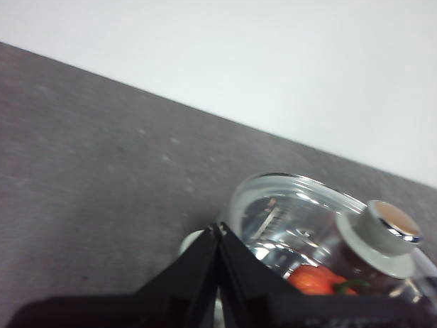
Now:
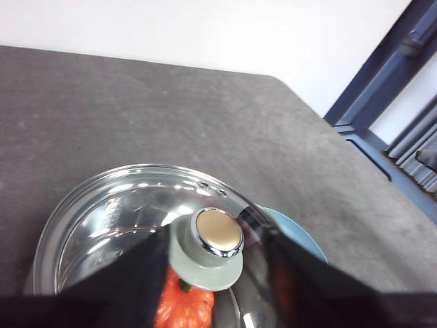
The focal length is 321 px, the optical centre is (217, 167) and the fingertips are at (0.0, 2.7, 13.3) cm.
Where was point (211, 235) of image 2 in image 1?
[391, 219]
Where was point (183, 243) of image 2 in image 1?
[357, 230]
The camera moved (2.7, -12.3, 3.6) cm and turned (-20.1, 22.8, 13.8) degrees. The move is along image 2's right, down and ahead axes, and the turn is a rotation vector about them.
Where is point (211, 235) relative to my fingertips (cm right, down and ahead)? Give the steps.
In image 1: (391, 219)
Lens distortion: small
Corrected for the turn = (391, 219) rotated by (20.1, -22.8, -13.8) degrees = (244, 81)
Disparity in y = 81 - 235 = -154 px
Pixels from centre = 81 - 167 = -86 px
Depth = (focal length * move down - pixels from centre * move ahead) / disparity = (321 * (-12.3) - (-86) * 3.6) / (-154) = (-3948.3 - (-309.6)) / (-154) = -3638.7 / (-154) = 23.6 cm
Right of the camera = (x - centre x) * depth / focal length = (211 - 217) * 23.6 / 321 = -0.4 cm
Down from the camera = (y - centre y) * depth / focal length = (235 - 167) * 23.6 / 321 = 5.0 cm
Offset = (right, down, depth) - fingertips = (-0.4, 5.0, 23.6) - (0.0, 2.7, 13.3) = (-0.4, 2.3, 10.3) cm
Would closing now pinch that exact spot? no
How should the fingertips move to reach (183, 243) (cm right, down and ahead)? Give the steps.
In image 1: (357, 230)
Lens distortion: small
Corrected for the turn = (357, 230) rotated by (20.1, -22.8, -13.8) degrees = (218, 98)
Disparity in y = 98 - 243 = -145 px
Pixels from centre = 98 - 167 = -69 px
Depth = (focal length * move down - pixels from centre * move ahead) / disparity = (321 * (-12.3) - (-69) * 3.6) / (-145) = (-3948.3 - (-248.4)) / (-145) = -3699.9 / (-145) = 25.5 cm
Right of the camera = (x - centre x) * depth / focal length = (183 - 217) * 25.5 / 321 = -2.7 cm
Down from the camera = (y - centre y) * depth / focal length = (243 - 167) * 25.5 / 321 = 6.0 cm
Offset = (right, down, depth) - fingertips = (-2.7, 6.0, 25.5) - (0.0, 2.7, 13.3) = (-2.7, 3.3, 12.2) cm
Would closing now pinch that exact spot? no
